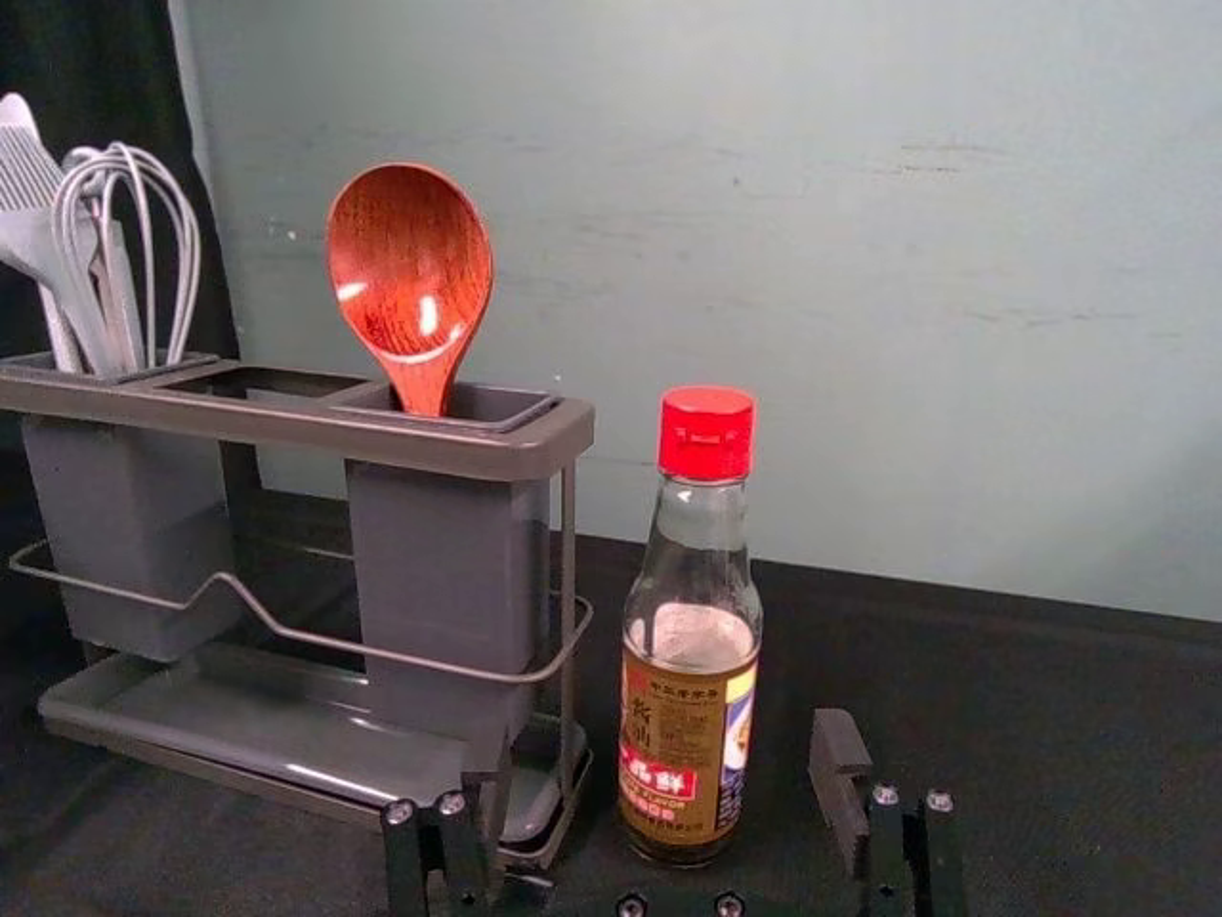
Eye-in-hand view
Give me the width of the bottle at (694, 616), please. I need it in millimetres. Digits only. 45
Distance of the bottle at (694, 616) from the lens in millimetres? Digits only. 237
